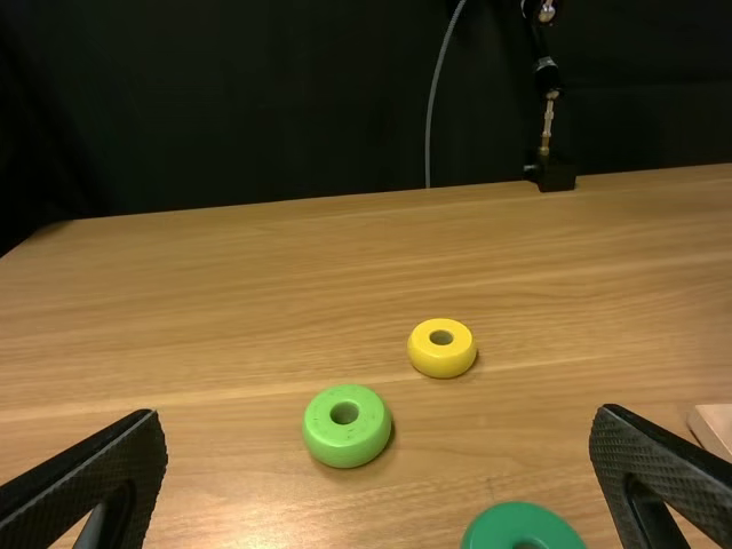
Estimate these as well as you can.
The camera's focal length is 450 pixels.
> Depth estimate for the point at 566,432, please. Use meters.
It's 0.264 meters away.
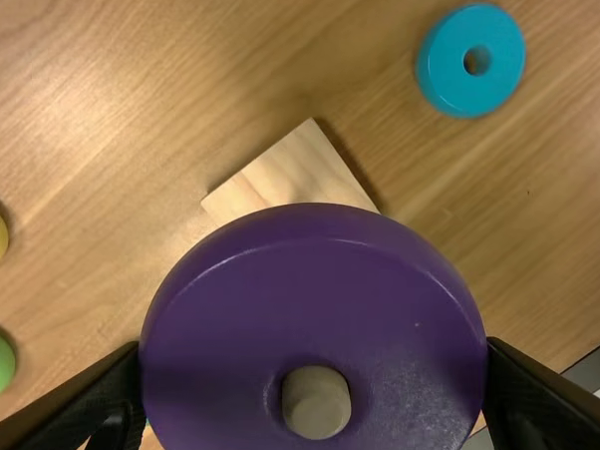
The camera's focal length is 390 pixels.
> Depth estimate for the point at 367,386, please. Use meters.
It's 0.083 meters away.
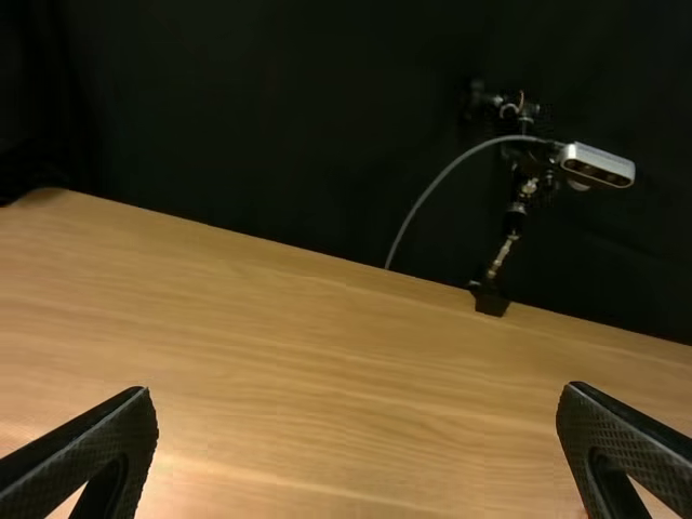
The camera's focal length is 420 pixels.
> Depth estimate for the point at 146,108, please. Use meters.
It's 0.638 meters away.
